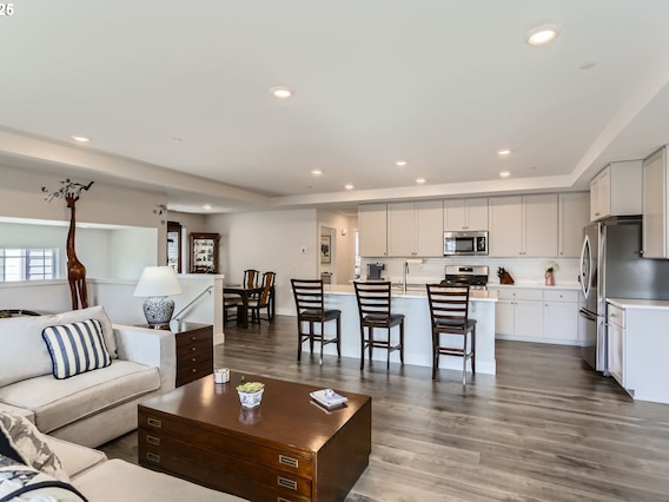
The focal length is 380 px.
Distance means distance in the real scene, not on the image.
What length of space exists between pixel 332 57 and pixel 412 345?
3557 millimetres

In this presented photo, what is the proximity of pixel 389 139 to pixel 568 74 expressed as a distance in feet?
5.59

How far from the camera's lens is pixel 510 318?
597 cm

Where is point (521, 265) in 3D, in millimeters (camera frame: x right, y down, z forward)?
(3173, 251, 6415)

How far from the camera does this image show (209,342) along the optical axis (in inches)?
152

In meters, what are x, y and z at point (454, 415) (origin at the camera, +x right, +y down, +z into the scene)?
(1.00, 1.38, 3.18)

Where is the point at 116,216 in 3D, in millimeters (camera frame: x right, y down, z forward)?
(-3147, -500, 5500)

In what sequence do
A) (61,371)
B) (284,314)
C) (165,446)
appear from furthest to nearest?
(284,314) → (61,371) → (165,446)

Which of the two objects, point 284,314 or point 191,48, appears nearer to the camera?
point 191,48

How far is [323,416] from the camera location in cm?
214

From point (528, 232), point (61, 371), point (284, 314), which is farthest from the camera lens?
point (284, 314)

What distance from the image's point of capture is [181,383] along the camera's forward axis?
352 centimetres

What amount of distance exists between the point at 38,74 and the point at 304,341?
3855 mm

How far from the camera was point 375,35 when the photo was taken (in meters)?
2.03

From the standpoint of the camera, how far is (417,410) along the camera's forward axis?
327 cm

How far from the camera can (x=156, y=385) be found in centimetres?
299

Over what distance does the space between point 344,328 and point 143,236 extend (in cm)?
384

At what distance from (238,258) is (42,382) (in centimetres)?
654

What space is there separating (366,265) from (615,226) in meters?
4.22

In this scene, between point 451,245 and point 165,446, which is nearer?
point 165,446

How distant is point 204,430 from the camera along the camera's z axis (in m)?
2.03

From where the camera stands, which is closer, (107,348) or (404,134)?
(107,348)

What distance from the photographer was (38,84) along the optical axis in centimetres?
262
